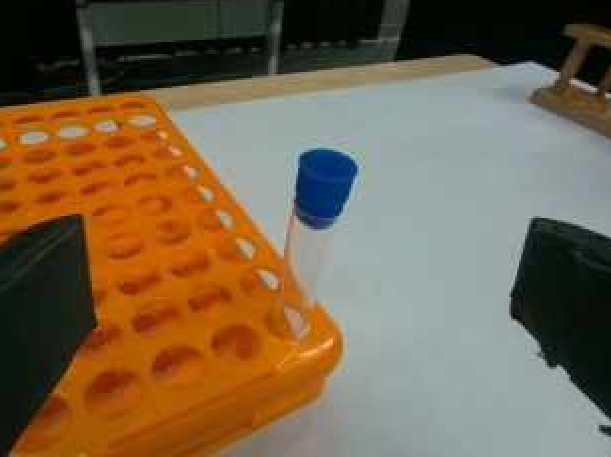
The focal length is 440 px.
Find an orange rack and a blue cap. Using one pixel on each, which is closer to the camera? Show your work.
Orange rack: at (185, 375), depth ≈ 15.2 cm
Blue cap: at (327, 167), depth ≈ 12.4 cm
Comparison: 12.4 < 15.2
Closer to the camera: blue cap
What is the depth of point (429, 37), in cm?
141.6
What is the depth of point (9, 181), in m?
0.226
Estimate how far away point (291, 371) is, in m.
0.157
